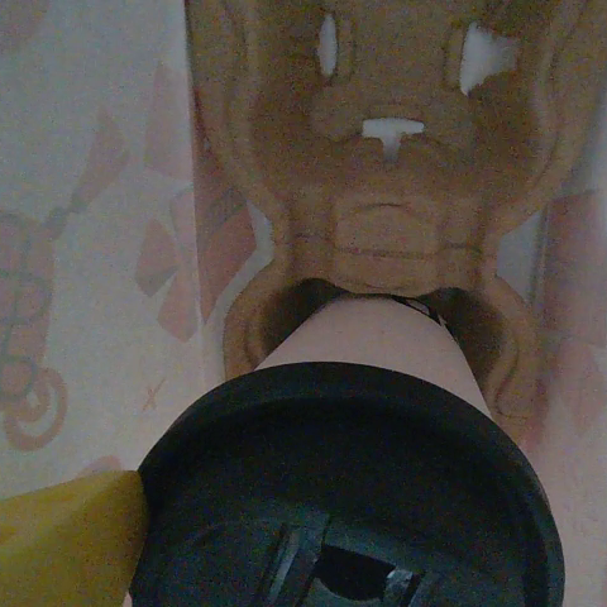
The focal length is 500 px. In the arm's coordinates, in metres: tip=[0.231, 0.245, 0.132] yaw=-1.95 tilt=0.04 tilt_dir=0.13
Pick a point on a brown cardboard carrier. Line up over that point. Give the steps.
Brown cardboard carrier: pixel (401, 152)
Spot straight below the gripper: (382, 491)
Error right in the picture ≈ 0.006 m
Error up in the picture ≈ 0.051 m
Picture right, in the arm's axes = (cos(yaw), sin(yaw)) = (cos(-1.95), sin(-1.95)) = (-0.370, -0.929)
Picture up, in the arm's axes = (-sin(yaw), cos(yaw)) = (0.929, -0.370)
Move = error right · picture right + error up · picture up = 0.006 · (-0.370, -0.929) + 0.051 · (0.929, -0.370) = (0.045, -0.024) m
Target = tip + move = (0.231, 0.245) + (0.045, -0.024) = (0.276, 0.221) m
Distance to move = √(0.045² + (-0.024)²) = 0.051 m
Already lined up (within 0.02 m)? 0.051 ≥ 0.02, so no
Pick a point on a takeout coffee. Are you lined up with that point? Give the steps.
Takeout coffee: pixel (350, 462)
Spot straight below the gripper: (382, 491)
Error right in the picture ≈ -0.005 m
Error up in the picture ≈ 0.015 m
Picture right, in the arm's axes = (cos(yaw), sin(yaw)) = (cos(-1.95), sin(-1.95)) = (-0.370, -0.929)
Picture up, in the arm's axes = (-sin(yaw), cos(yaw)) = (0.929, -0.370)
Move = error right · picture right + error up · picture up = -0.005 · (-0.370, -0.929) + 0.015 · (0.929, -0.370) = (0.016, -0.001) m
Target = tip + move = (0.231, 0.245) + (0.016, -0.001) = (0.247, 0.244) m
Distance to move = √(0.016² + (-0.001)²) = 0.016 m
Lined up (within 0.02 m)? 0.016 < 0.02, so yes
